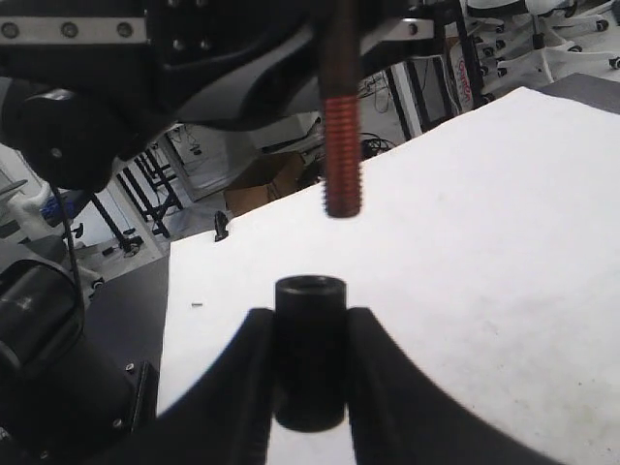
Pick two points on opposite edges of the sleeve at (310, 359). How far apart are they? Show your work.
Real size ≈ 3.5 cm
Endpoints: (310, 275), (310, 432)
Size in pixels = 432 - 275 = 157 px
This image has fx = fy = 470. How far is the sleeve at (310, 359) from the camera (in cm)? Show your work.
Depth = focal length × real size / size in pixels = 470 × 3.5 / 157 = 10.5 cm
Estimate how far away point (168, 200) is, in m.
2.887
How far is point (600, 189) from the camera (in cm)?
46.4
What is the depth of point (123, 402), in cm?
43.6
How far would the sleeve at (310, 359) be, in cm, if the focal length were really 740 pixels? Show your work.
Depth = focal length × real size / size in pixels = 740 × 3.5 / 157 = 16.5 cm
